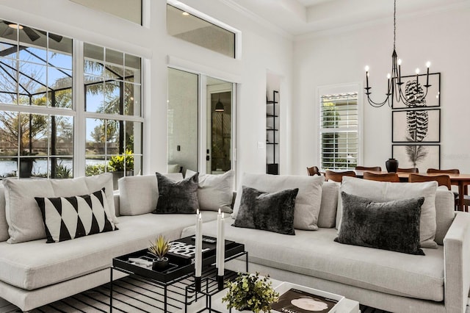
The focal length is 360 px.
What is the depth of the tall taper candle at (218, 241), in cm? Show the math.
Edges: (220, 208), (217, 268)
Real size ≈ 27.0 cm
Apparent size = √((220 − 217)² + (268 − 208)²) = 60 px
Distance from the camera = focal length × real size ÷ apparent size = 360 × 27.0 ÷ 60 = 162.0 cm
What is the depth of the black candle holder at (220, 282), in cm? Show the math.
Edges: (220, 275), (220, 290)
Real size ≈ 6.8 cm
Apparent size = 290 − 275 = 15 px
Distance from the camera = focal length × real size ÷ apparent size = 360 × 6.8 ÷ 15 = 163.2 cm
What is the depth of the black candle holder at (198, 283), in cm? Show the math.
Edges: (198, 276), (197, 291)
Real size ≈ 6.9 cm
Apparent size = √((198 − 197)² + (291 − 276)²) = 15 px
Distance from the camera = focal length × real size ÷ apparent size = 360 × 6.9 ÷ 15 = 165.6 cm
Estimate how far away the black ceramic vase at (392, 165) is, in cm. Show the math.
Edges: (392, 157), (392, 172)
Real size ≈ 18.9 cm
Apparent size = 172 − 157 = 15 px
Distance from the camera = focal length × real size ÷ apparent size = 360 × 18.9 ÷ 15 = 453.6 cm
